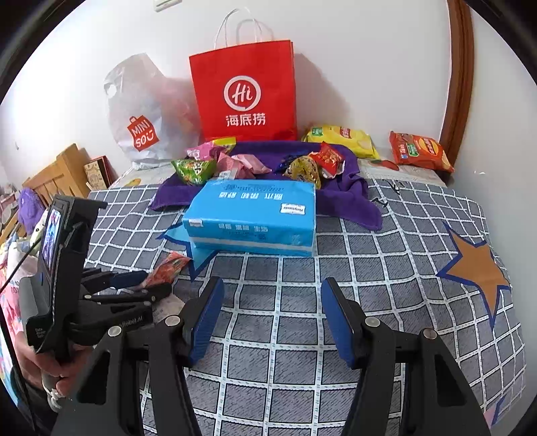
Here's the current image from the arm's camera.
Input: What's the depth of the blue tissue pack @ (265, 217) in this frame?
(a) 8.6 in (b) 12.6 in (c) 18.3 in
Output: (a)
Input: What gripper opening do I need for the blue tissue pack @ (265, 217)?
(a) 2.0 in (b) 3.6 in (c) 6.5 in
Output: (b)
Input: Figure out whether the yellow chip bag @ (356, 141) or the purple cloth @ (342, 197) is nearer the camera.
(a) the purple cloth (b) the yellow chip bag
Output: (a)
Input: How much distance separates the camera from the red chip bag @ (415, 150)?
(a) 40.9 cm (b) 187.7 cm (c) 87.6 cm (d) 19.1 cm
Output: (a)
